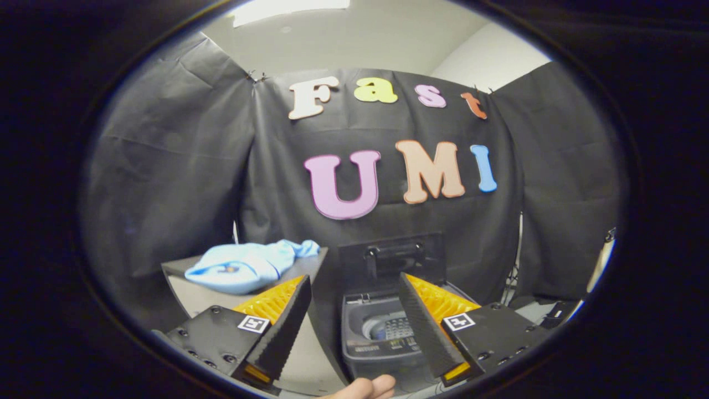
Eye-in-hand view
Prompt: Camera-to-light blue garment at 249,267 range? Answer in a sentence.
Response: In this image, the depth of the light blue garment at 249,267 is roughly 206 millimeters.

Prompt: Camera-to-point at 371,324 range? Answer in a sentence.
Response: In this image, the depth of the point at 371,324 is roughly 462 millimeters.

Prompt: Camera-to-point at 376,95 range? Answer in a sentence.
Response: In this image, the depth of the point at 376,95 is roughly 747 millimeters.

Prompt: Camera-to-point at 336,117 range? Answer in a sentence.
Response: In this image, the depth of the point at 336,117 is roughly 717 millimeters.

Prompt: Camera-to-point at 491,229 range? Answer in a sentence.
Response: In this image, the depth of the point at 491,229 is roughly 764 millimeters.

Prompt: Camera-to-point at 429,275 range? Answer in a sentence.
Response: In this image, the depth of the point at 429,275 is roughly 521 millimeters.

